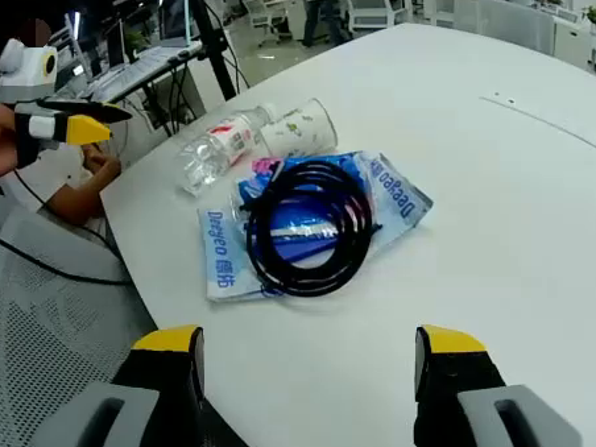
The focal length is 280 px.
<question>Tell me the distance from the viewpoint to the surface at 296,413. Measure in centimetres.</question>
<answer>about 16.5 cm</answer>
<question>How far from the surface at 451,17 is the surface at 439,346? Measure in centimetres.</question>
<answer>about 264.3 cm</answer>
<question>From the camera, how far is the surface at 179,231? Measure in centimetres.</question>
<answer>about 31.2 cm</answer>
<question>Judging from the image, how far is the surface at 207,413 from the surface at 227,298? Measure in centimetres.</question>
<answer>about 10.2 cm</answer>
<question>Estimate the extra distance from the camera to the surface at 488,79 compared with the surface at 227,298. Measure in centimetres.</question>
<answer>about 19.4 cm</answer>
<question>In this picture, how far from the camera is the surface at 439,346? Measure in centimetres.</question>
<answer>about 8.3 cm</answer>
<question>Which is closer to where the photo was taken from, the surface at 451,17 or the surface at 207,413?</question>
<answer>the surface at 207,413</answer>
